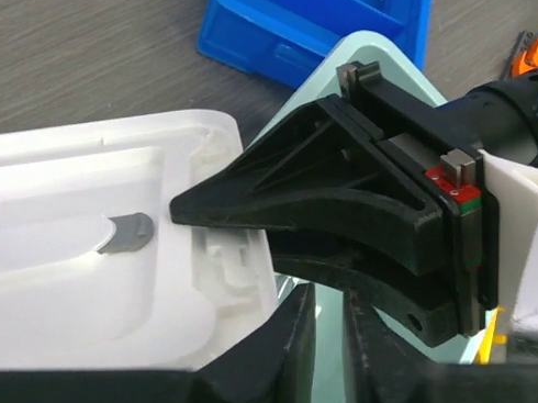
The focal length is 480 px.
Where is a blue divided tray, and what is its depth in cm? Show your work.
Location: (283, 12)
Edges: (201, 28), (426, 28)
Size in pixels = 426 − 201 = 225 px
Actual size ≈ 21.2 cm
Depth = focal length × actual size / size in pixels = 480 × 21.2 / 225 = 45.2 cm
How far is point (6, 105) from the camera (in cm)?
35.6
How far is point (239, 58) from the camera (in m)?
0.433
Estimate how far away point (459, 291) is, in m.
0.154
